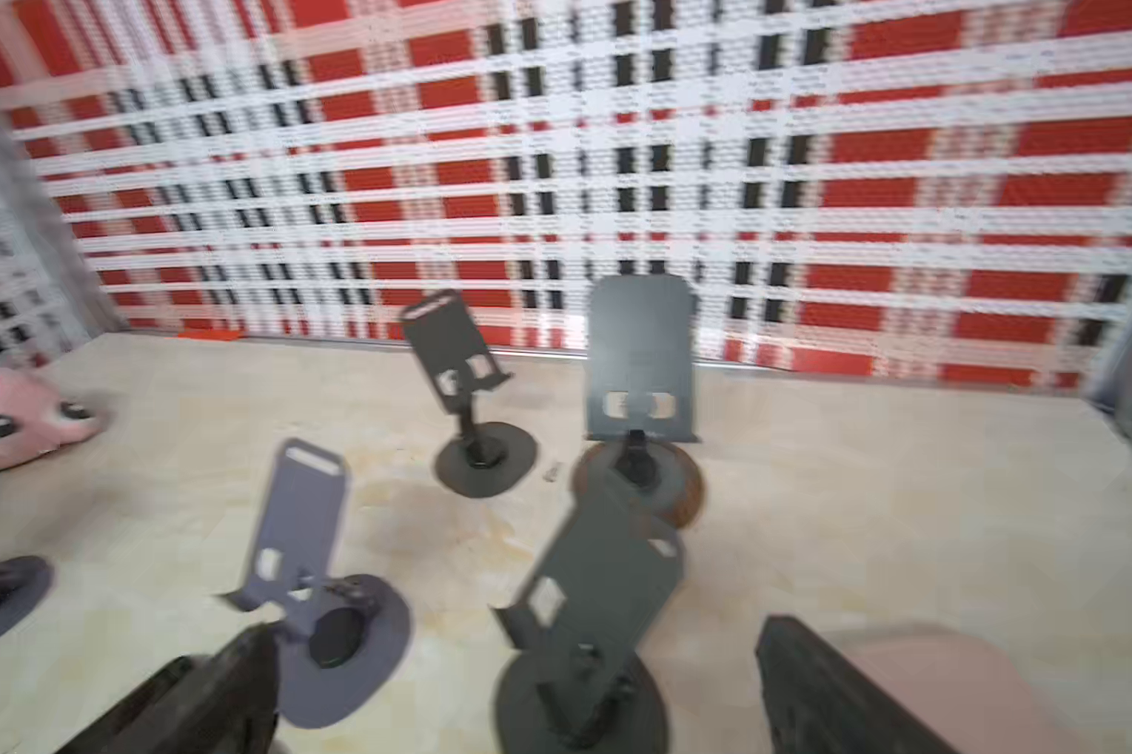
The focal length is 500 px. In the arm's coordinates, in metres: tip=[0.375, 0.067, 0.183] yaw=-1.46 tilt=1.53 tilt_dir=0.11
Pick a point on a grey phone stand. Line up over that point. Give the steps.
Grey phone stand: pixel (344, 635)
Going straight down, the gripper lands: below the picture
Gap right in the picture ≈ -0.116 m
Gap up in the picture ≈ 0.128 m
Picture right, in the arm's axes = (cos(yaw), sin(yaw)) = (cos(-1.46), sin(-1.46)) = (0.111, -0.994)
Picture up, in the arm's axes = (-sin(yaw), cos(yaw)) = (0.994, 0.111)
Move = gap right × picture right + gap up × picture up = -0.116 × (0.111, -0.994) + 0.128 × (0.994, 0.111) = (0.114, 0.130) m
Target = tip + move = (0.375, 0.067) + (0.114, 0.130) = (0.489, 0.197) m
Length of the move = √(0.114² + 0.130²) = 0.173 m
Already lined up (within 0.02 m)? 0.173 ≥ 0.02, so no
